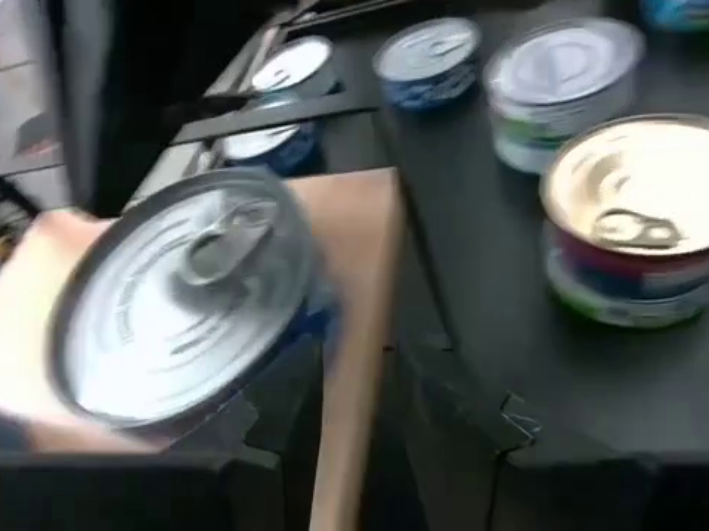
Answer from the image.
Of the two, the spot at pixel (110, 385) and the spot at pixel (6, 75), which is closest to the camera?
the spot at pixel (110, 385)
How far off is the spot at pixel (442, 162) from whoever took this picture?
383 millimetres
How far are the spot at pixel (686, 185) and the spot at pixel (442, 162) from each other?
183 millimetres
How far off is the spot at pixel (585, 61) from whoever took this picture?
304 millimetres
